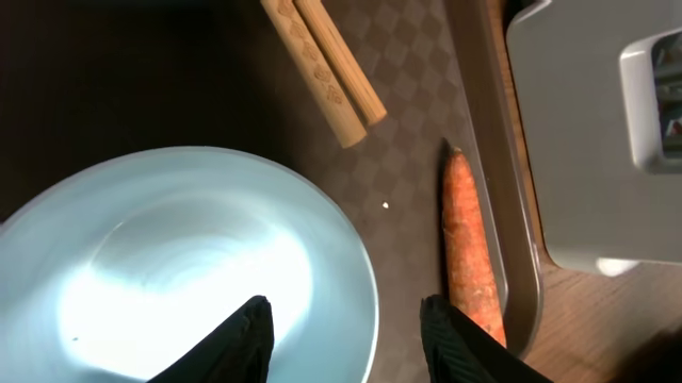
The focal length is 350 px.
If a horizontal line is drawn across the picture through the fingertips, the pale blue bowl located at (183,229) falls above it.
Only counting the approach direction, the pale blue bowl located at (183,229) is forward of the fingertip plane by 4.5 centimeters.
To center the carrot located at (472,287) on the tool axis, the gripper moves 6.7 centimeters to the right and 5.1 centimeters down.
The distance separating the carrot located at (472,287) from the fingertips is 10.9 centimeters.
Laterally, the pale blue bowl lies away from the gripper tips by 6.2 centimeters to the left.
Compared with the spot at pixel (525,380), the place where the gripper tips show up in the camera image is higher.
